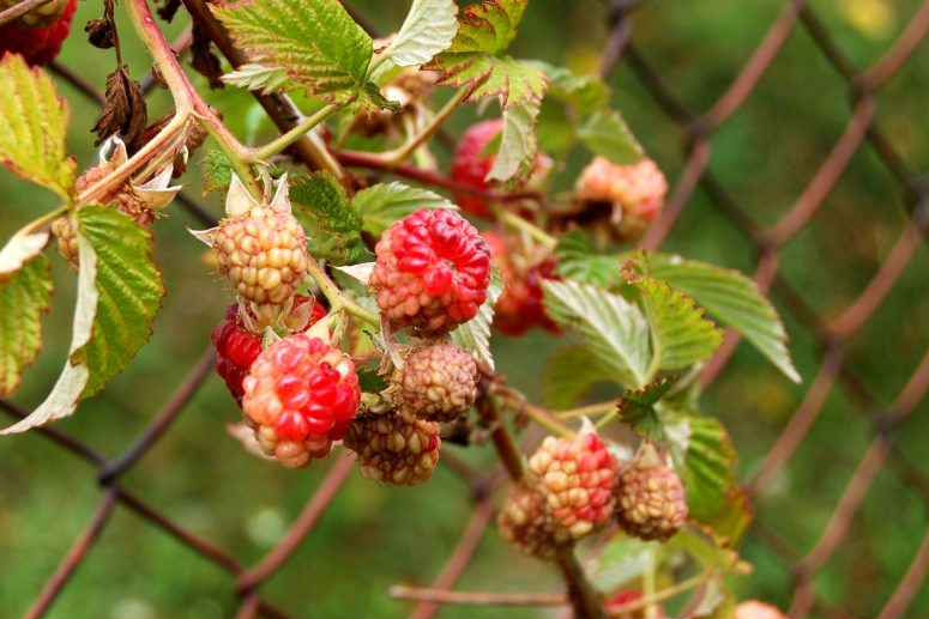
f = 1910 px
To grasp the raspberry at column 300, row 398, the gripper must open about 1.6cm.
